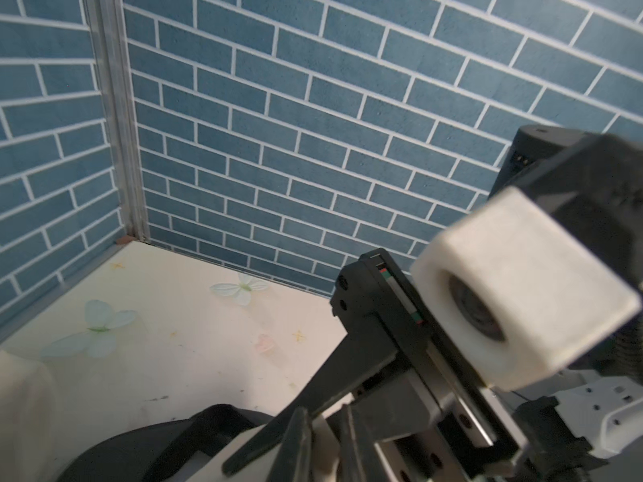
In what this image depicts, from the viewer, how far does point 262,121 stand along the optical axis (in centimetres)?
49.8

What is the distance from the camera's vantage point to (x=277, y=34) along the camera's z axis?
43.4 centimetres

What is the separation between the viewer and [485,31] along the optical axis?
39.9 centimetres

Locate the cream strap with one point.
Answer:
[326, 447]

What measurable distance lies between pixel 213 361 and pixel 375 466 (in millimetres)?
418

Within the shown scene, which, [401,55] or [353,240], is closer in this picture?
[401,55]

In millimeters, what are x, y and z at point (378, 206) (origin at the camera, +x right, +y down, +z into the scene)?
(117, -62, 551)

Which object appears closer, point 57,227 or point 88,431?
point 88,431

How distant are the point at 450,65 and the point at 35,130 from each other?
1.966ft

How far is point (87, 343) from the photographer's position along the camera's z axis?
388 millimetres

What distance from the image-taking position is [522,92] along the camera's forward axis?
42.8cm

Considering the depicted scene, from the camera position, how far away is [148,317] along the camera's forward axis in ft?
1.461

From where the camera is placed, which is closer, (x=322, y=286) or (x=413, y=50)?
(x=413, y=50)

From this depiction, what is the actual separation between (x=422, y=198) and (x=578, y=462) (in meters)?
0.409

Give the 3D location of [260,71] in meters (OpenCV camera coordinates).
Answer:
(-0.099, -0.258, 0.461)

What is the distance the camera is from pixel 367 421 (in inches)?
3.96

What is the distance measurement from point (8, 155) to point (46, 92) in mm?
95

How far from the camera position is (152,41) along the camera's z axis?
0.458 meters
